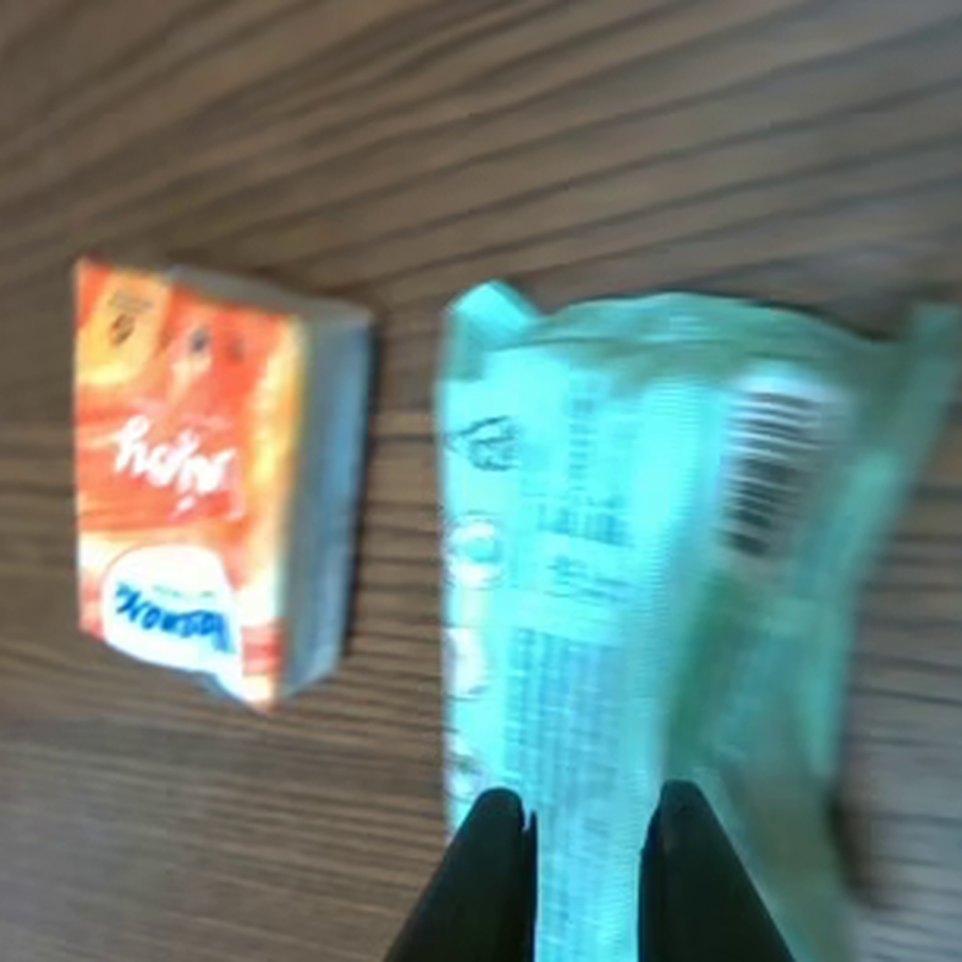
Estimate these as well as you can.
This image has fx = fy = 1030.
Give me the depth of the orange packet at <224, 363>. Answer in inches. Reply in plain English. The distance from the camera to the orange packet at <224, 363> is 6.8in.
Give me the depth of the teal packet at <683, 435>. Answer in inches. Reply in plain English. The distance from the camera to the teal packet at <683, 435> is 5.9in.
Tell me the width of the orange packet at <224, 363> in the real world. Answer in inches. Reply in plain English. From the image, the width of the orange packet at <224, 363> is estimated at 2.1in.
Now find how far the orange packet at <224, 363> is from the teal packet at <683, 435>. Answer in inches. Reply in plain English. A string stretched from the teal packet at <683, 435> to the orange packet at <224, 363> would measure 3.1in.
